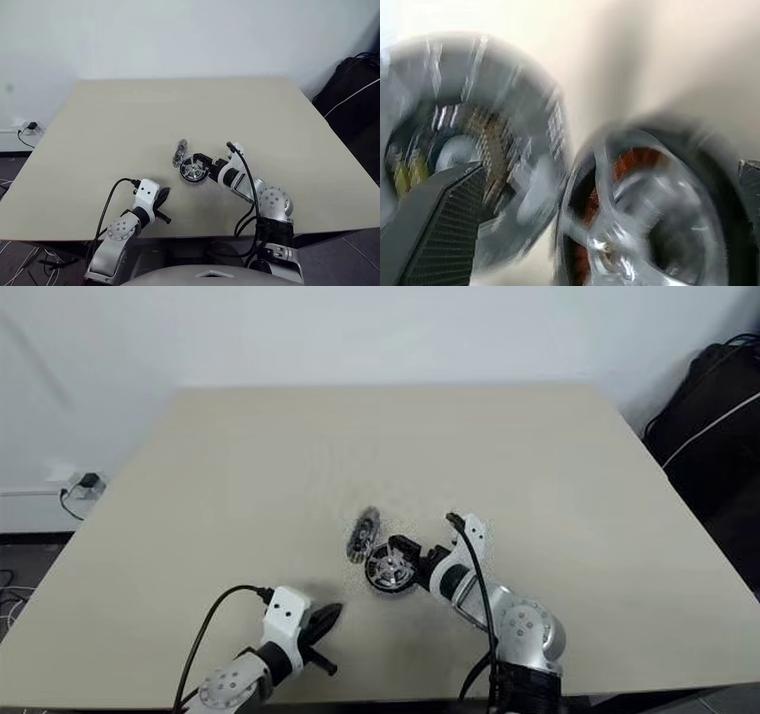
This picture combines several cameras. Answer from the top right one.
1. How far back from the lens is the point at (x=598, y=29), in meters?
I'd estimate 0.219 m.
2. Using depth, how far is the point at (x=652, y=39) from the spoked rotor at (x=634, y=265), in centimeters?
Around 10.5 cm.
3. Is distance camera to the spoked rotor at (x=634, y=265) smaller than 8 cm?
No
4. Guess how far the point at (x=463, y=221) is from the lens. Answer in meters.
That's 0.084 m.
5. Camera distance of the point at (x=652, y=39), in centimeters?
It's 18.6 cm away.
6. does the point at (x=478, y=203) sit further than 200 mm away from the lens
No
